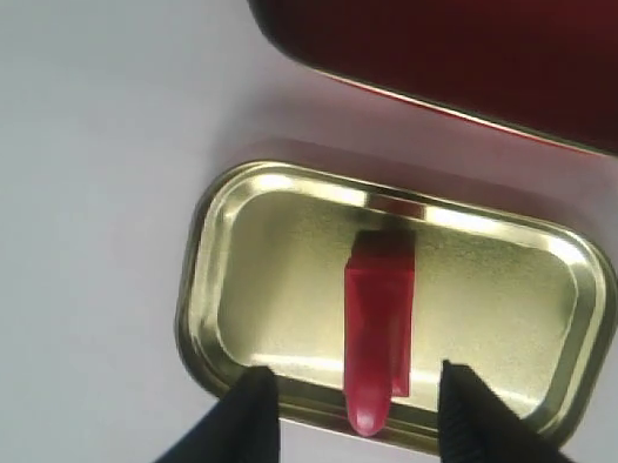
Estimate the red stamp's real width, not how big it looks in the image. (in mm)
19
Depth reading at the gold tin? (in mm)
194
